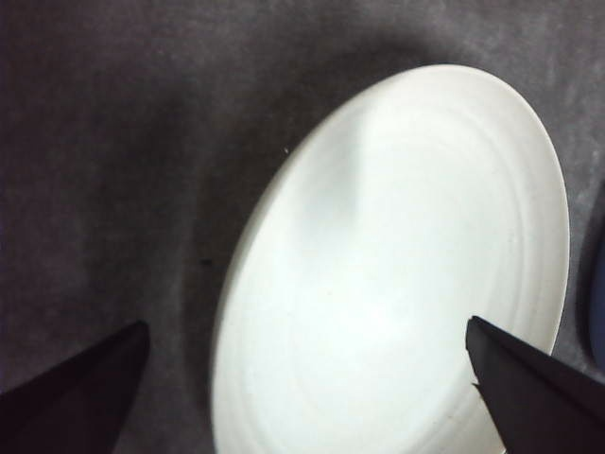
How far to go forward till I'm level with the white plate near (x=414, y=217)?
7.3 centimeters.
For alignment with the white plate near (x=414, y=217), how should the TCP move across and up or down in its own frame?
Right 4.5 centimeters; up 0.9 centimeters.
